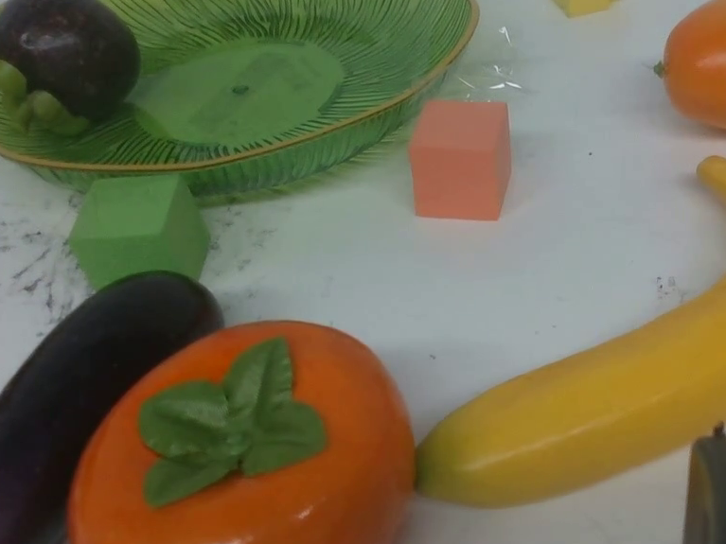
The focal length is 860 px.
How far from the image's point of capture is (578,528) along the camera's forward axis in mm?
243

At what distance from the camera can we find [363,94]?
0.444 m

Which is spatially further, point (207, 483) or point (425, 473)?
point (425, 473)

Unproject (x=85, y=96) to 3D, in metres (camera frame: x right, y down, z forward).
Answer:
(-0.126, -0.081, 0.421)

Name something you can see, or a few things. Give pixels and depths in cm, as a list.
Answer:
- banana [658,380]: 24.1 cm

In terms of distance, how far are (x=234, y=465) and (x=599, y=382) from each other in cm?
10.7

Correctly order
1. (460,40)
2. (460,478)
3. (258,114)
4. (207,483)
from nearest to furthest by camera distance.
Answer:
(207,483), (460,478), (460,40), (258,114)

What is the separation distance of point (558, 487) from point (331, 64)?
29.9 centimetres

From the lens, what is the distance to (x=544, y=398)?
0.245 metres

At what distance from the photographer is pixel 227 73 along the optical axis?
48.2 cm

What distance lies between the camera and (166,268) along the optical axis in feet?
1.089

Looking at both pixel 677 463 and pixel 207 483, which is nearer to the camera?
pixel 207 483

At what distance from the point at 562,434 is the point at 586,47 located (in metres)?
0.280

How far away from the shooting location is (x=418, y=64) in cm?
43.5

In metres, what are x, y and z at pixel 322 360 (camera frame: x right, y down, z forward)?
(-0.011, 0.024, 0.231)

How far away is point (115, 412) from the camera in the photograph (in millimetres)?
234

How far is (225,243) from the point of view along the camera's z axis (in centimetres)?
37.0

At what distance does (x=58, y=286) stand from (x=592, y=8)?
1.037ft
